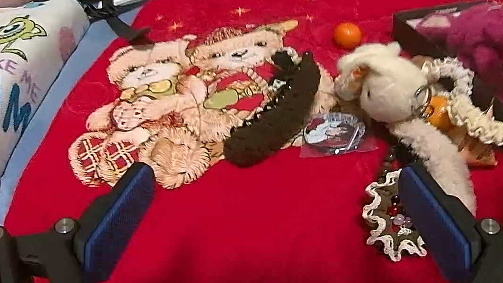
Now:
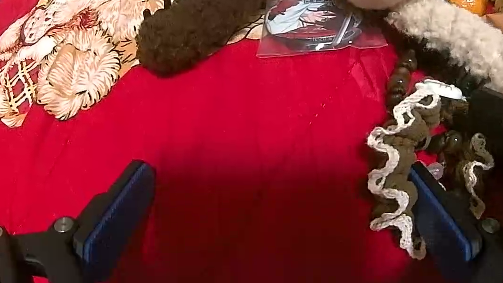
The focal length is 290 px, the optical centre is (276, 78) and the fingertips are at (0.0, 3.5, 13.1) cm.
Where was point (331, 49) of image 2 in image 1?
[344, 152]
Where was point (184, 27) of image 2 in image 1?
[257, 139]
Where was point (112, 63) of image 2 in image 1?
[203, 156]
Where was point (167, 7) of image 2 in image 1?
[245, 126]
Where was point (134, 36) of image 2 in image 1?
[220, 140]
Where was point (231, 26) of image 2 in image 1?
[284, 138]
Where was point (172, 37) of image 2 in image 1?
[250, 145]
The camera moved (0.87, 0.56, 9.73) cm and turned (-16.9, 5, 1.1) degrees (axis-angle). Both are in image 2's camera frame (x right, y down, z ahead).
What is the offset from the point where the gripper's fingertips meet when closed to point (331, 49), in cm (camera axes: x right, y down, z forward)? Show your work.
Same point in image 1: (344, 152)
Lens distortion: too large to triangulate
Depth by eye ≈ 13.9 cm
Right of the camera = (x - centre x) · depth / focal length = (331 - 276) · 13.9 / 290 = 2.6 cm
Down from the camera = (y - centre y) · depth / focal length = (49 - 78) · 13.9 / 290 = -1.4 cm
Offset = (right, down, depth) - fingertips = (2.6, -1.4, 13.9) - (0.0, 3.5, 13.1) = (2.6, -4.9, 0.8) cm
Between the fingers? no
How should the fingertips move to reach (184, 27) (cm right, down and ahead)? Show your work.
Same point in image 1: (257, 139)
Lens distortion: too large to triangulate
Depth by eye ≈ 13.0 cm
Right of the camera ≈ -4.3 cm
Down from the camera ≈ -2.4 cm
Offset = (right, down, depth) - fingertips = (-4.3, -2.4, 13.0) - (0.0, 3.5, 13.1) = (-4.3, -5.9, -0.1) cm
Between the fingers? no
